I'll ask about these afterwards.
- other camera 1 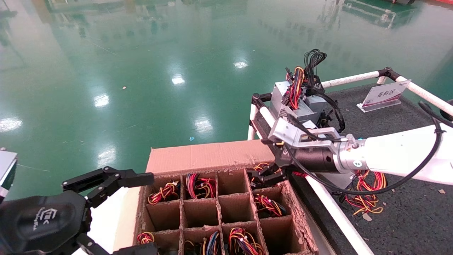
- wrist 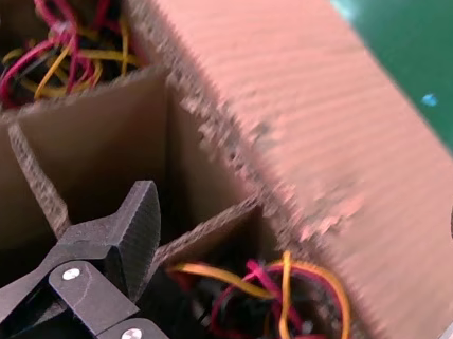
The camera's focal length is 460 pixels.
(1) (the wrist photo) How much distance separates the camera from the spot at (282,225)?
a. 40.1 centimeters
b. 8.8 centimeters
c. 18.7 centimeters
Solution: c
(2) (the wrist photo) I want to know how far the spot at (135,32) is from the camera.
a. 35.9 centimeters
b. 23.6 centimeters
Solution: b
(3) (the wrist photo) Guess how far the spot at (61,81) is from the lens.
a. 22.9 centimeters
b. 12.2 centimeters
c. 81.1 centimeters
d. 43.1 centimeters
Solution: a
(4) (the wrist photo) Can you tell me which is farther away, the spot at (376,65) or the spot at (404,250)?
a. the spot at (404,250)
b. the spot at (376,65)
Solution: b
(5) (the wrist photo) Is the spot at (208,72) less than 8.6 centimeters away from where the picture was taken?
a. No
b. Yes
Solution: a
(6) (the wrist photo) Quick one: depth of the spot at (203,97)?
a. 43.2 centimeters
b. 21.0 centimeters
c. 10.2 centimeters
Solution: b
